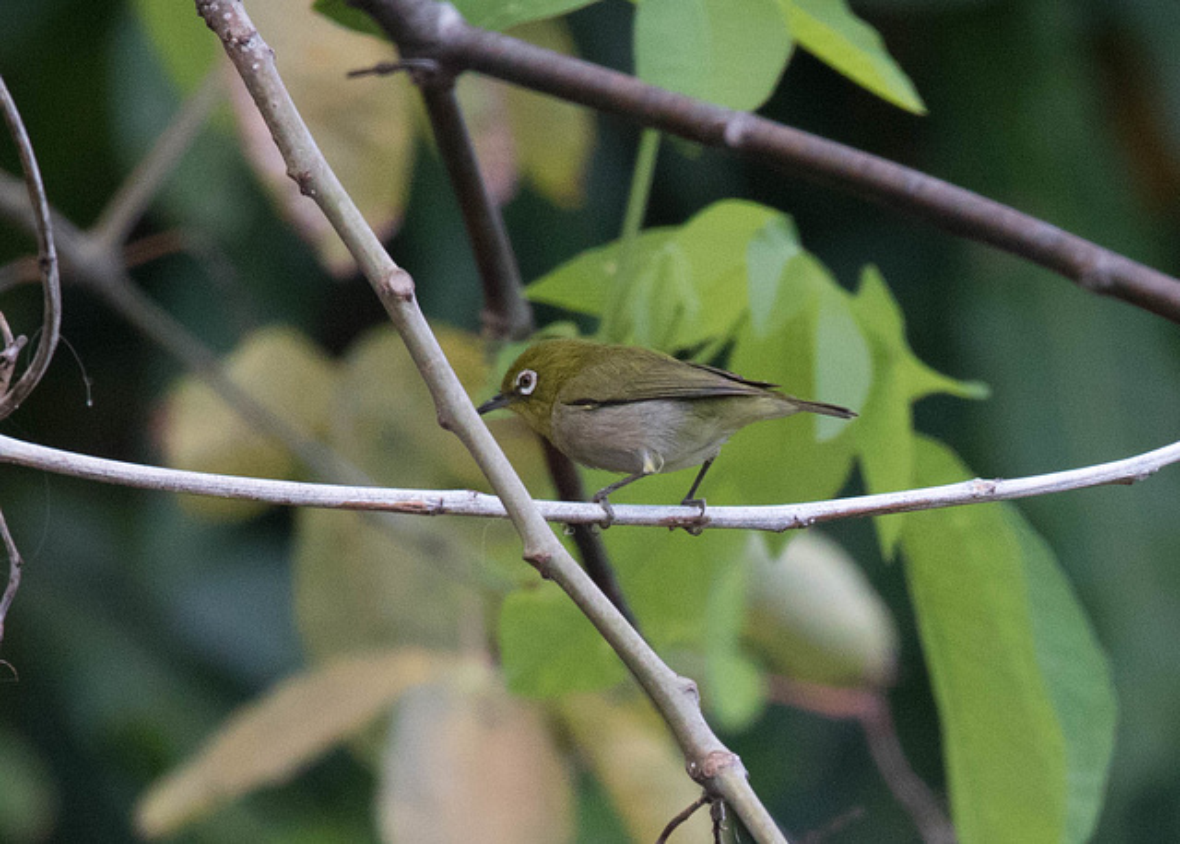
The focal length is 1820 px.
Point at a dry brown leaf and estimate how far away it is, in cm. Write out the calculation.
Position in the image: (286, 732)
Edges: (135, 820), (426, 651)
Size in pixels = √((426 − 135)² + (820 − 651)²) = 337 px
Real size ≈ 11.2 cm
Distance from the camera = focal length × real size ÷ size in pixels = 1820 × 11.2 ÷ 337 = 60.5 cm
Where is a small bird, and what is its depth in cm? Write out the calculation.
Position in the image: (638, 410)
Edges: (483, 402), (852, 417)
Size in pixels = √((852 − 483)² + (417 − 402)²) = 369 px
Real size ≈ 10.3 cm
Distance from the camera = focal length × real size ÷ size in pixels = 1820 × 10.3 ÷ 369 = 50.8 cm
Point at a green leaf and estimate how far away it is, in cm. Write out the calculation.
Position in the image: (893, 400)
Edges: (874, 268), (893, 551)
Size in pixels = √((893 − 874)² + (551 − 268)²) = 284 px
Real size ≈ 8.0 cm
Distance from the camera = focal length × real size ÷ size in pixels = 1820 × 8.0 ÷ 284 = 51.3 cm
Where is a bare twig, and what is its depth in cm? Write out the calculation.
Position in the image: (500, 284)
Edges: (412, 58), (633, 621)
Size in pixels = √((633 − 412)² + (621 − 58)²) = 605 px
Real size ≈ 18.1 cm
Distance from the camera = focal length × real size ÷ size in pixels = 1820 × 18.1 ÷ 605 = 54.4 cm
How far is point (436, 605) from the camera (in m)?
0.662
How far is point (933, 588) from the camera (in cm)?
51.5
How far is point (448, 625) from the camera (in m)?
0.656
